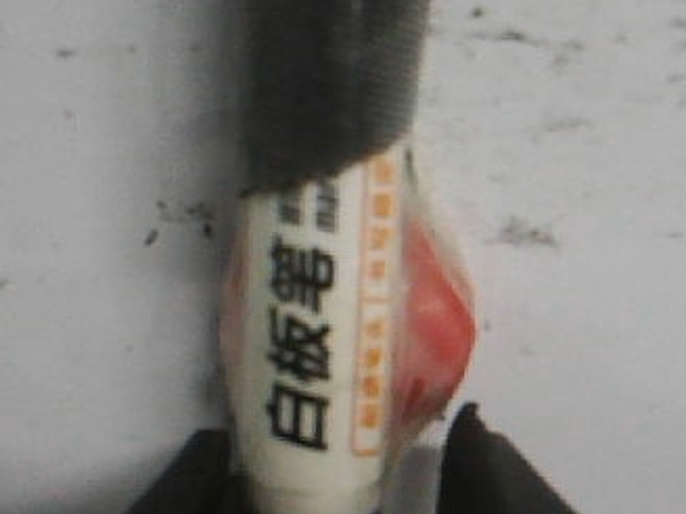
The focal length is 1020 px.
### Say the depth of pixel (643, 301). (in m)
Roughly 0.122 m

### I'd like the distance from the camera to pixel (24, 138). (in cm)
Roughly 12.0 cm

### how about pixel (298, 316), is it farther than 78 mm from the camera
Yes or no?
Yes

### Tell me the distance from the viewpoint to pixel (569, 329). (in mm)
Roughly 124 mm

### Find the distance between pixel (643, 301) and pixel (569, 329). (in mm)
Roughly 9 mm

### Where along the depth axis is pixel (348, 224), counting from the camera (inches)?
Roughly 3.8 in

